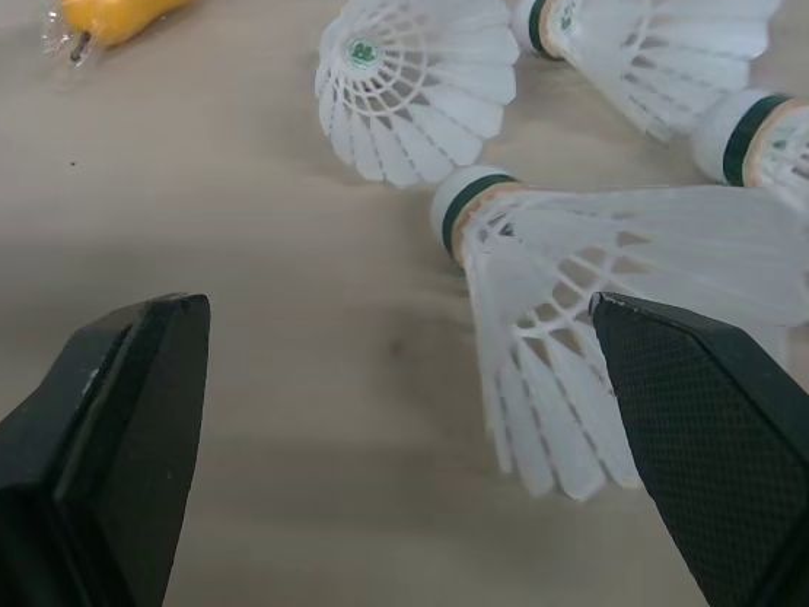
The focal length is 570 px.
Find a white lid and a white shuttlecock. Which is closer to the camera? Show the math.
White lid: pixel (710, 139), depth ≈ 16.9 cm
White shuttlecock: pixel (416, 75), depth ≈ 20.3 cm
Comparison: 16.9 < 20.3
Closer: white lid
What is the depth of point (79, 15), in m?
0.280
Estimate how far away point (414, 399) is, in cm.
13.2
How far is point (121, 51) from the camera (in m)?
0.296
